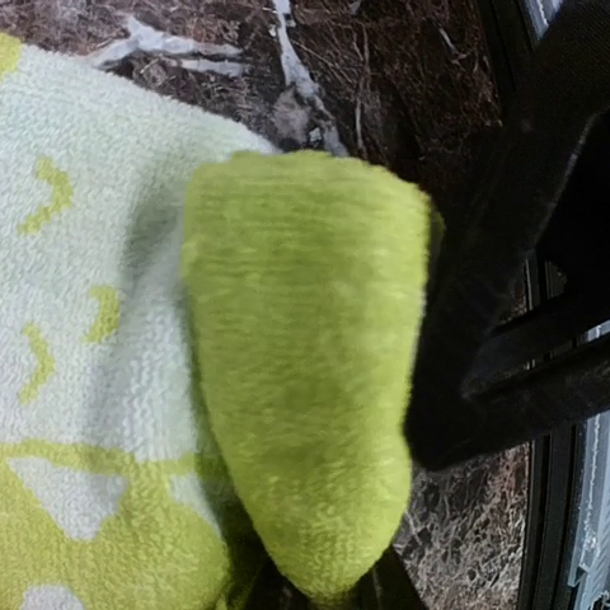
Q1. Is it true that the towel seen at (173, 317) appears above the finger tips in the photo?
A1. yes

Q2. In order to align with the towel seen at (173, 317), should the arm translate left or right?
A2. left

